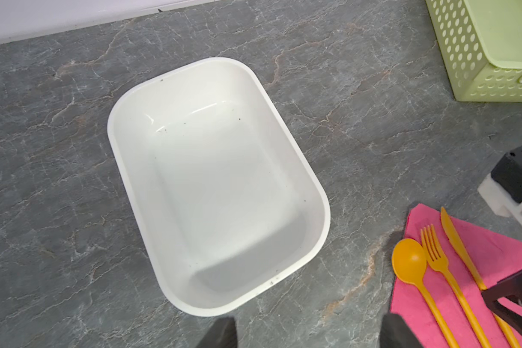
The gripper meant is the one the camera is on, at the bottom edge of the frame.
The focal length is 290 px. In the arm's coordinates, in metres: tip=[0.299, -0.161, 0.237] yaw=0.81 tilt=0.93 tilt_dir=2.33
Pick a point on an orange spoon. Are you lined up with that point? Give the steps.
Orange spoon: pixel (408, 252)
Where the gripper would land if lowered straight down: (286, 329)
Offset right in the picture ≈ 0.130 m
Offset up in the picture ≈ 0.068 m
Picture right, in the arm's axes = (cos(yaw), sin(yaw)) = (cos(0.81), sin(0.81)) = (0.689, 0.724)
Picture up, in the arm's axes = (-sin(yaw), cos(yaw)) = (-0.724, 0.689)
Move = offset right × picture right + offset up × picture up = 0.130 × (0.689, 0.724) + 0.068 × (-0.724, 0.689) = (0.040, 0.141) m
New position = tip + move = (0.299, -0.161) + (0.040, 0.141) = (0.339, -0.020) m
Length of the move = √(0.040² + 0.141²) = 0.147 m
Lined up (within 0.02 m)? 0.147 ≥ 0.02, so no
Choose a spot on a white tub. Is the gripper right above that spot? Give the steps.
White tub: pixel (228, 199)
Where the gripper would land if lowered straight down: (286, 329)
Offset right in the picture ≈ -0.070 m
Offset up in the picture ≈ 0.127 m
Picture right, in the arm's axes = (cos(yaw), sin(yaw)) = (cos(0.81), sin(0.81)) = (0.689, 0.724)
Picture up, in the arm's axes = (-sin(yaw), cos(yaw)) = (-0.724, 0.689)
Move = offset right × picture right + offset up × picture up = -0.070 × (0.689, 0.724) + 0.127 × (-0.724, 0.689) = (-0.140, 0.037) m
New position = tip + move = (0.299, -0.161) + (-0.140, 0.037) = (0.159, -0.124) m
Length of the move = √((-0.140)² + 0.037²) = 0.145 m
Lined up (within 0.02 m)? 0.145 ≥ 0.02, so no
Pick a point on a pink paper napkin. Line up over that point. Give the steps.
Pink paper napkin: pixel (499, 254)
Where the gripper would land if lowered straight down: (286, 329)
Offset right in the picture ≈ 0.245 m
Offset up in the picture ≈ 0.070 m
Picture right, in the arm's axes = (cos(yaw), sin(yaw)) = (cos(0.81), sin(0.81)) = (0.689, 0.724)
Picture up, in the arm's axes = (-sin(yaw), cos(yaw)) = (-0.724, 0.689)
Move = offset right × picture right + offset up × picture up = 0.245 × (0.689, 0.724) + 0.070 × (-0.724, 0.689) = (0.118, 0.226) m
New position = tip + move = (0.299, -0.161) + (0.118, 0.226) = (0.417, 0.065) m
Length of the move = √(0.118² + 0.226²) = 0.255 m
Lined up already (within 0.02 m)? 0.255 ≥ 0.02, so no
